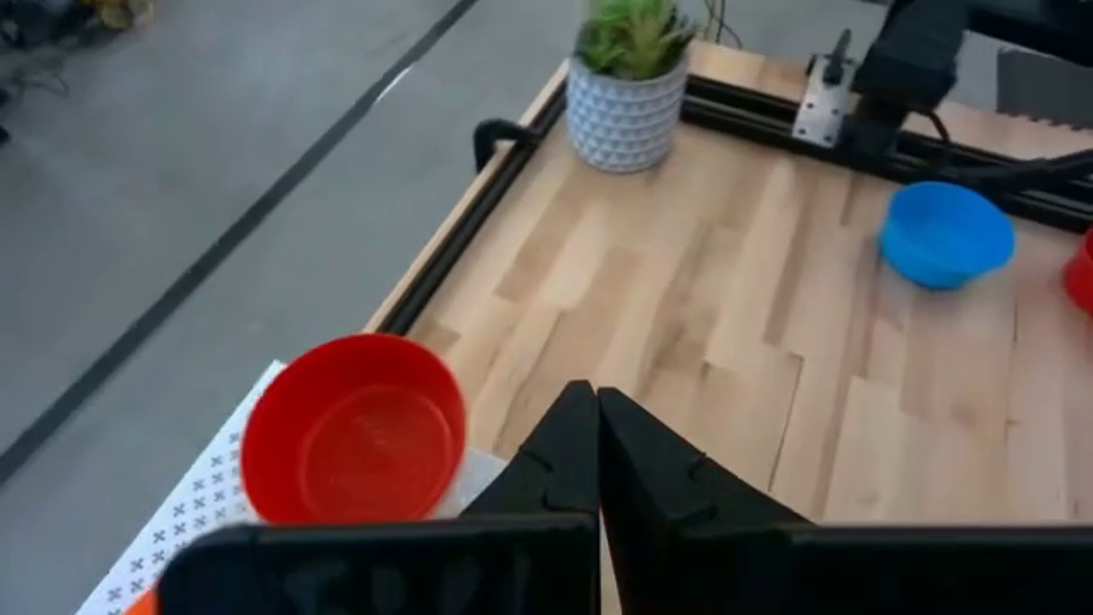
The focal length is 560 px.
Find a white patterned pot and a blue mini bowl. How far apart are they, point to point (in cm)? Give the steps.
White patterned pot: at (620, 111), depth ≈ 58.5 cm
Blue mini bowl: at (946, 233), depth ≈ 59.5 cm
Offset in the image plane ≈ 37.8 cm
Depth offset = 59.5 - 58.5 = 1.0 cm
Straight-line distance = sqrt(offset in the image plane^2 + depth offset^2) = sqrt(37.8^2 + 1.0^2) = 37.8 cm
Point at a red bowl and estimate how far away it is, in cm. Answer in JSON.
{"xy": [354, 436], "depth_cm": 34.1}
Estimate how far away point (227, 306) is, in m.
1.594
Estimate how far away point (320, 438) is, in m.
0.338
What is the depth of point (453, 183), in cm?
184.3
